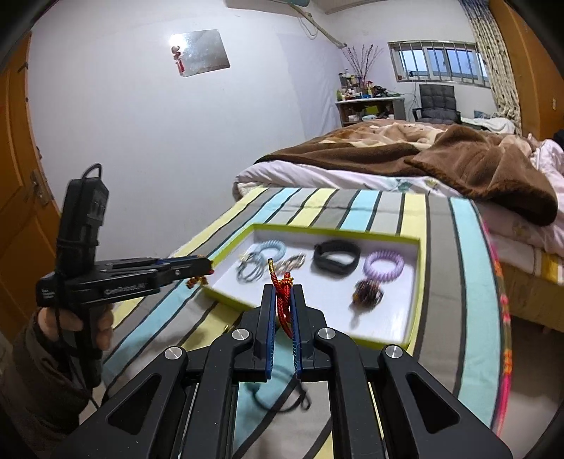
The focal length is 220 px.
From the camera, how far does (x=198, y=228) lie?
57.46 inches

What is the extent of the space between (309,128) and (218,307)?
2.099 metres

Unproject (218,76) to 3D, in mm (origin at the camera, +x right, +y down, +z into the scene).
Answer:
(-451, -1162, 1209)

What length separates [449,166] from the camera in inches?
18.76

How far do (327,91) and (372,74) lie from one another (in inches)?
28.21

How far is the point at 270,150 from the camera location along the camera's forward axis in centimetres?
172.5

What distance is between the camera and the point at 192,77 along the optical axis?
3.567 feet

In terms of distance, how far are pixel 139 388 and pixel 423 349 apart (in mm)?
223

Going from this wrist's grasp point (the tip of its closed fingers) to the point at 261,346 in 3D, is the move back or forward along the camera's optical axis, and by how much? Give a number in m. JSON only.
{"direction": "back", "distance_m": 0.054}

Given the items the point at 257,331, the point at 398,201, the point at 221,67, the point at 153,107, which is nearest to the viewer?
the point at 257,331

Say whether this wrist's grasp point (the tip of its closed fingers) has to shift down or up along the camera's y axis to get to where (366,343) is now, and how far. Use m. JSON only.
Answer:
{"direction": "down", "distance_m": 0.057}

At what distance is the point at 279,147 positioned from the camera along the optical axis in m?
1.785

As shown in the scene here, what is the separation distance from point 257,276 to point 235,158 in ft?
4.624

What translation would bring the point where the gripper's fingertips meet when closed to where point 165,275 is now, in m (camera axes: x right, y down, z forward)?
(-0.097, -0.005, 0.032)

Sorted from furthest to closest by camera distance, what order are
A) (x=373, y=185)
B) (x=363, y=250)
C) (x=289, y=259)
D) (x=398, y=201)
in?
(x=373, y=185) > (x=398, y=201) > (x=289, y=259) > (x=363, y=250)

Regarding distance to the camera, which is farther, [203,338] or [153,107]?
[153,107]

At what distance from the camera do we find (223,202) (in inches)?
61.08

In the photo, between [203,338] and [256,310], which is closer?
[256,310]

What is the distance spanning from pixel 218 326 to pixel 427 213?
1.266 ft

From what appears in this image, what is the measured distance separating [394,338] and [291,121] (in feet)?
6.539

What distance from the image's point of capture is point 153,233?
1235mm

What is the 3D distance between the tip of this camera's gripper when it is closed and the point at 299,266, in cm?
17.7

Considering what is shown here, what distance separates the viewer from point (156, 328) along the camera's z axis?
26.7cm

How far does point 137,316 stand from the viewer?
0.296m

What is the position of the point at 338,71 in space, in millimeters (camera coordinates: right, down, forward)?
(736, -2081, 2081)

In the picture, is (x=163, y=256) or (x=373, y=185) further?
(x=163, y=256)

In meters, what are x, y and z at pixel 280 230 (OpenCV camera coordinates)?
(0.000, -0.012, 0.358)
